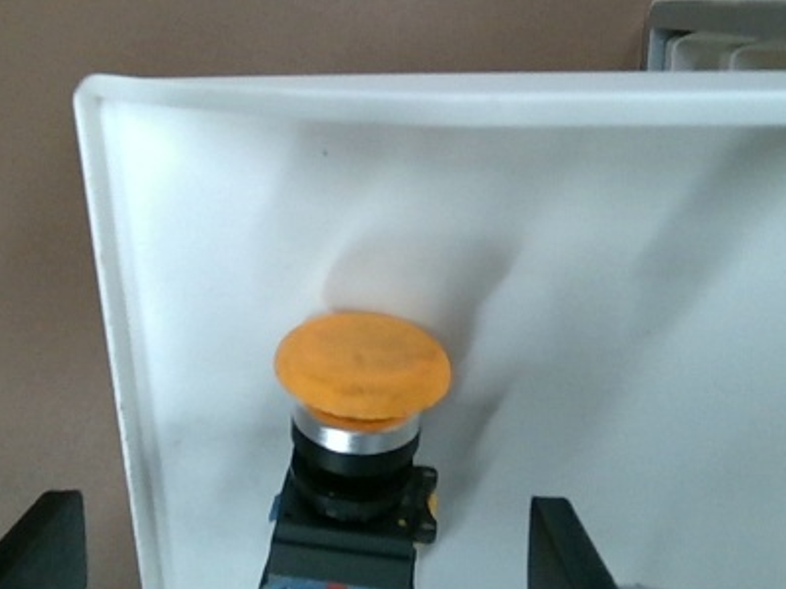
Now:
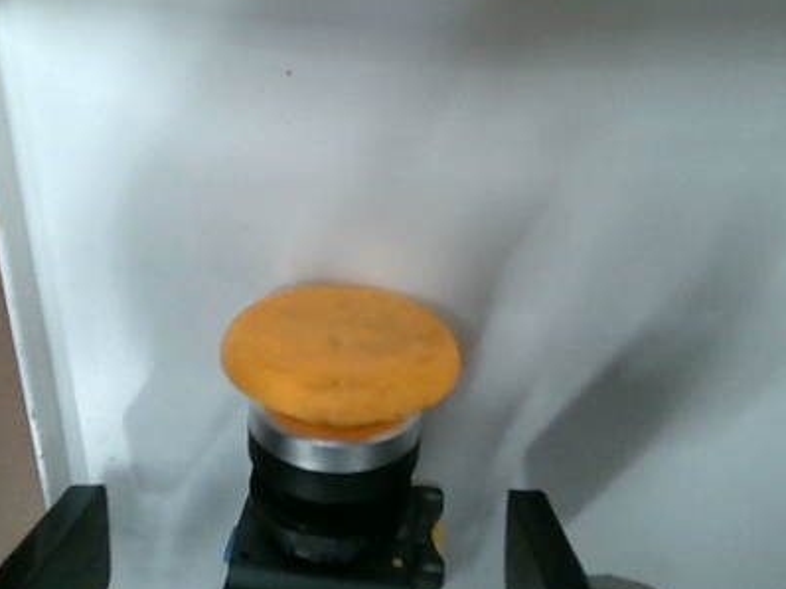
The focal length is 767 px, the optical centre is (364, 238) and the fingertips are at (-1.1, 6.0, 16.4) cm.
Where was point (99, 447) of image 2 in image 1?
[170, 430]
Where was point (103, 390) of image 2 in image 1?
[176, 386]
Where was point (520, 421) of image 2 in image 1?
[493, 415]
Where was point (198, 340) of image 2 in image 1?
[251, 348]
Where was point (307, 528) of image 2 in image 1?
[335, 495]
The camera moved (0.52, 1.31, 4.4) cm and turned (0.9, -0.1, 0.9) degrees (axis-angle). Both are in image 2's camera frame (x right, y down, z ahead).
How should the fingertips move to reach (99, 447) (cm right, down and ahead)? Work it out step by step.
In image 1: (170, 430)
Lens distortion: small
With the camera's turn undone = (170, 430) rotated by (-0.9, 0.1, -0.9) degrees = (174, 446)
Parallax in x = 174 - 99 = 75 px
Pixels from centre = 174 - 364 = -190 px
Depth = (focal length * move right - pixels from centre * move ahead) / parallax = (767 * 0.52 - (-190) * 4.4) / 75 = (398.84 - (-836)) / 75 = 1234.84 / 75 = 16.5 cm
Right of the camera = (x - centre x) * depth / focal length = (99 - 364) * 16.5 / 767 = -5.7 cm
Down from the camera = (y - centre y) * depth / focal length = (447 - 238) * 16.5 / 767 = 4.5 cm
Offset = (right, down, depth) - fingertips = (-5.7, 4.5, 16.5) - (-1.1, 6.0, 16.4) = (-4.6, -1.5, 0.1) cm
Between the fingers? maybe
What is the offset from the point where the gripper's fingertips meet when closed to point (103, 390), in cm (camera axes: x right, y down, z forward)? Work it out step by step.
In image 1: (176, 386)
Lens distortion: small
With the camera's turn undone = (176, 386) rotated by (-0.9, 0.1, -0.9) degrees = (179, 401)
Parallax in x = 179 - 103 = 76 px
Pixels from centre = 179 - 364 = -185 px
Depth = (focal length * move right - pixels from centre * move ahead) / parallax = (767 * 0.52 - (-185) * 4.4) / 76 = (398.84 - (-814)) / 76 = 1212.84 / 76 = 16.0 cm
Right of the camera = (x - centre x) * depth / focal length = (103 - 364) * 16.0 / 767 = -5.4 cm
Down from the camera = (y - centre y) * depth / focal length = (390 - 238) * 16.0 / 767 = 3.2 cm
Offset = (right, down, depth) - fingertips = (-5.4, 3.2, 16.0) - (-1.1, 6.0, 16.4) = (-4.3, -2.8, -0.4) cm
Between the fingers? no
